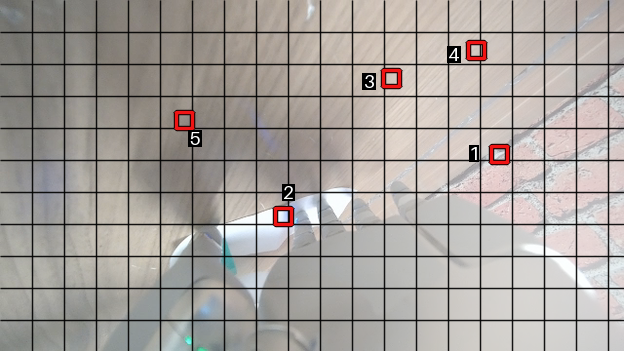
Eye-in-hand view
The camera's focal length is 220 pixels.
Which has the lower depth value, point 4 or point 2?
point 4
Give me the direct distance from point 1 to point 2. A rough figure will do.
~18 inches
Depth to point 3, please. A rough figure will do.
~5 inches
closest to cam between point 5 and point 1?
point 5
